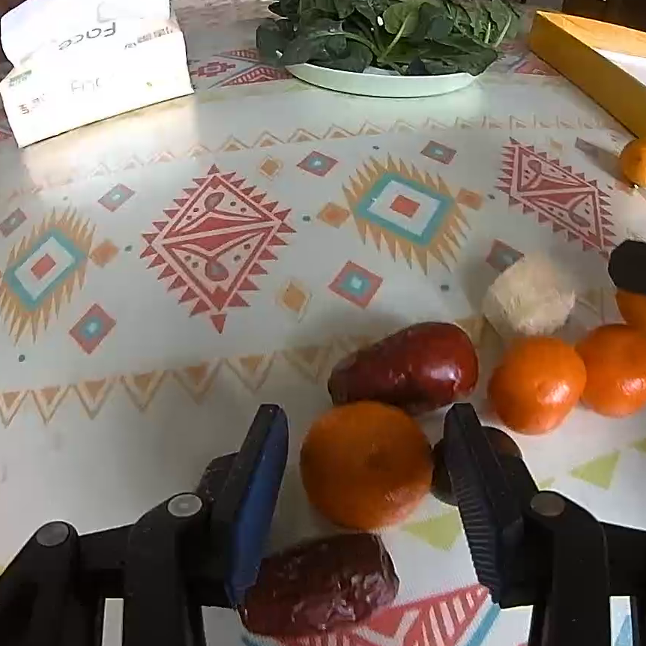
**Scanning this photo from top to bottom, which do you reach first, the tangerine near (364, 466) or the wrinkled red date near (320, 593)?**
the tangerine

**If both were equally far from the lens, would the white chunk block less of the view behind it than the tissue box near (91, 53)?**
yes

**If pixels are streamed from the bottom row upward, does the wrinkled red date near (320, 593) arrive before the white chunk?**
yes

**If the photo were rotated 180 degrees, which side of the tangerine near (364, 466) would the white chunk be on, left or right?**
left

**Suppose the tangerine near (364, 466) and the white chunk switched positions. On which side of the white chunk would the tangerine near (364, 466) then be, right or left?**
right

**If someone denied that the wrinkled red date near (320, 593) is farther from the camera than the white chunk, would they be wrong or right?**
right

